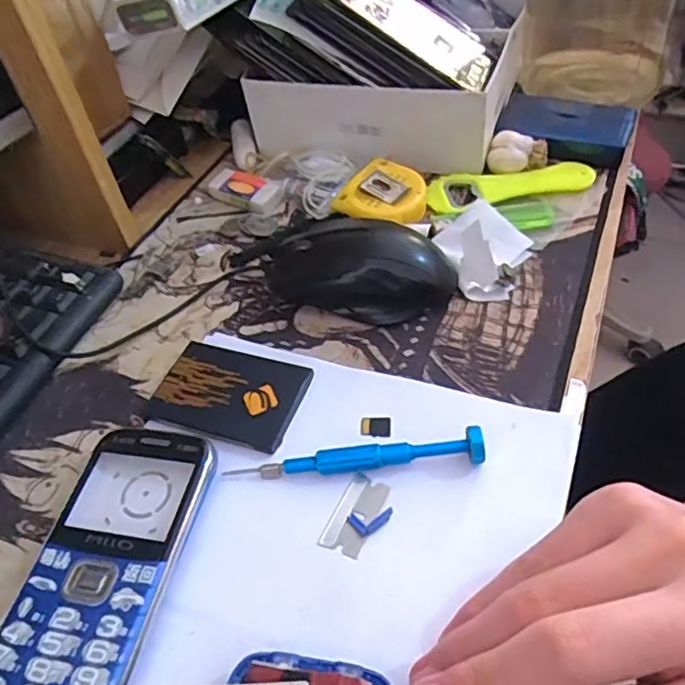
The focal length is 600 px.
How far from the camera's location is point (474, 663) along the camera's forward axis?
18.6 cm

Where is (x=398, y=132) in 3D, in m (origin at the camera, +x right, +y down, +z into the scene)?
(0.040, -0.150, 0.431)

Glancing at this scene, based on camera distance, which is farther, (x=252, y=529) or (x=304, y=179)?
(x=304, y=179)

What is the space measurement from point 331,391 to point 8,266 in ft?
0.755

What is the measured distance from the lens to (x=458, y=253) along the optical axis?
36.8 centimetres

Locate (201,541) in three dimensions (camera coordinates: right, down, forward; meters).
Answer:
(-0.063, 0.088, 0.267)

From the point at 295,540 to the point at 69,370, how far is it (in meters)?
0.175

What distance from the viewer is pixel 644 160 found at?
96.9 centimetres

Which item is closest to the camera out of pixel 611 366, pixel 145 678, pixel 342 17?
pixel 145 678

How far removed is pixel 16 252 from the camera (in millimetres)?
395

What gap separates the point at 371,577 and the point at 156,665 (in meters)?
0.090

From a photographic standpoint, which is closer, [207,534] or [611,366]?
[207,534]

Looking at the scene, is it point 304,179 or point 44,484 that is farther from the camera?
point 304,179

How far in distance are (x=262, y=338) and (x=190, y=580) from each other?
0.464ft

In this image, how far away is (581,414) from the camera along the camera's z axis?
29.6cm

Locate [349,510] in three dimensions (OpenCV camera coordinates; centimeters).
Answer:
(0.3, 7.5, 27.1)

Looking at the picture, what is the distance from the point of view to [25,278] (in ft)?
1.240

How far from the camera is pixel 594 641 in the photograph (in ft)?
0.551

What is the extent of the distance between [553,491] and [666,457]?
0.121m

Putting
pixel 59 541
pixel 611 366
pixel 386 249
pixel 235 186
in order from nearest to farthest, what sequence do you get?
pixel 59 541
pixel 386 249
pixel 235 186
pixel 611 366

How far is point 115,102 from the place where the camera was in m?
0.441

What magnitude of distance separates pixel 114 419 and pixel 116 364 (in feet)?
0.135

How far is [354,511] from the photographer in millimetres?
270
